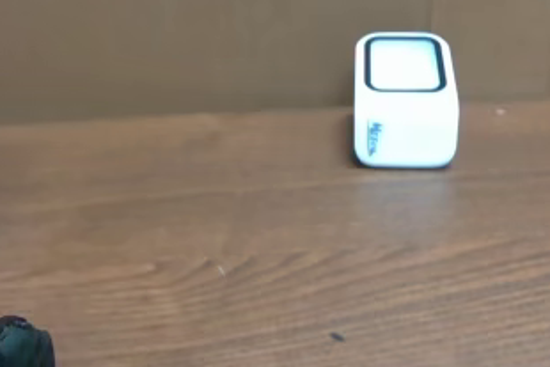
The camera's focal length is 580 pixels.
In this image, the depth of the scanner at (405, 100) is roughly 49.6 centimetres.
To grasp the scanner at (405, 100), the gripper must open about 9.0 centimetres.
